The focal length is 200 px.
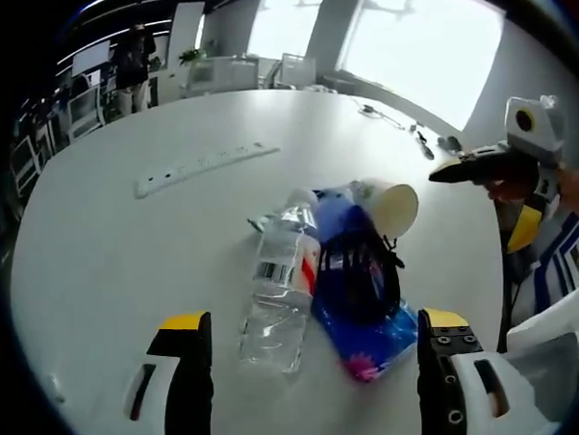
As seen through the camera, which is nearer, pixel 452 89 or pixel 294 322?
pixel 294 322

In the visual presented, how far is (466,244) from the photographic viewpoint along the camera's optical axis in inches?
12.08

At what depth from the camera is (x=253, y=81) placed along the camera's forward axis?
1614mm

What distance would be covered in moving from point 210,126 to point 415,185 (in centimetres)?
53.4

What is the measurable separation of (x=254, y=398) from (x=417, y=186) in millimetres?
519

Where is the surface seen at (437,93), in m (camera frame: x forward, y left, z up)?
(1.437, -1.504, 1.351)

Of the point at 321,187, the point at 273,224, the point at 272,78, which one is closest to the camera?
the point at 273,224

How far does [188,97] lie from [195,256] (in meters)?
2.182

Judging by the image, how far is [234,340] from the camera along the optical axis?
15.6 centimetres

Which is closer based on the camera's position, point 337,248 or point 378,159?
point 337,248

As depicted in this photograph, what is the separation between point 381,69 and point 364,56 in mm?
312

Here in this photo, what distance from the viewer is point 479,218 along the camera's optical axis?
1.329ft

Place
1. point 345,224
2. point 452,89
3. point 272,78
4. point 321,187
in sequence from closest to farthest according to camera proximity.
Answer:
point 345,224
point 321,187
point 452,89
point 272,78

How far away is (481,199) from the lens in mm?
522

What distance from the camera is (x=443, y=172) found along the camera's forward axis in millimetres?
180

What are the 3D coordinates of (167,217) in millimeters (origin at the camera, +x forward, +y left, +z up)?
(241, 165, 1)

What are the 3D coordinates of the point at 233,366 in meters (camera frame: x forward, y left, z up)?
(0.139, 0.053, -0.127)

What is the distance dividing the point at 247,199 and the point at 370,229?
0.564 ft

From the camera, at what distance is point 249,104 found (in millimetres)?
647

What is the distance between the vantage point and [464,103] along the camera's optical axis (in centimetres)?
123.0

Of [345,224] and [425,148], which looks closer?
[345,224]

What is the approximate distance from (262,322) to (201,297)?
0.281ft

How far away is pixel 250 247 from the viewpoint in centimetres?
23.2
